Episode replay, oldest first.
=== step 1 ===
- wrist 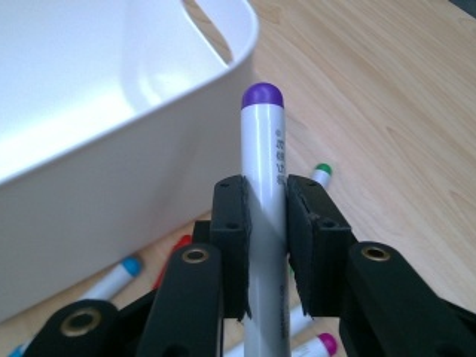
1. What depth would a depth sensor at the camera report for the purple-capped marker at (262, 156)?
About 10.6 centimetres.
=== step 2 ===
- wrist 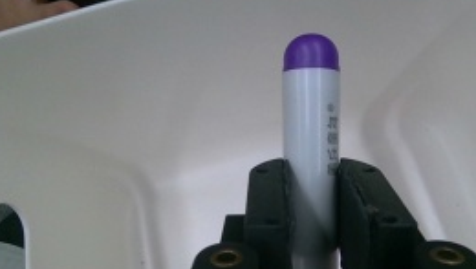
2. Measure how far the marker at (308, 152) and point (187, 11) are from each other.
About 9.4 centimetres.
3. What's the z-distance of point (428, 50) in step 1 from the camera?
About 33.7 centimetres.
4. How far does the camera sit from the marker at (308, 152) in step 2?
About 9.9 centimetres.
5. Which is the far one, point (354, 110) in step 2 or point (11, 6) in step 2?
Point (11, 6) in step 2.
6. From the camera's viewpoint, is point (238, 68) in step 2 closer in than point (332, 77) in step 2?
No.
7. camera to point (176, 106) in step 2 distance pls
About 22.1 centimetres.
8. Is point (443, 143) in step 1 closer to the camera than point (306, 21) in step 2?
No.
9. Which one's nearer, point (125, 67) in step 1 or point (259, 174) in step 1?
Point (259, 174) in step 1.
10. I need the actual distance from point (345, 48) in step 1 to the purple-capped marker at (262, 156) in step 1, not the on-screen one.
About 29.0 centimetres.
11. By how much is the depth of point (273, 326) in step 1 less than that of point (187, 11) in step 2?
7.1 centimetres.
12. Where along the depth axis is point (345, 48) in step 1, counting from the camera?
About 34.2 centimetres.
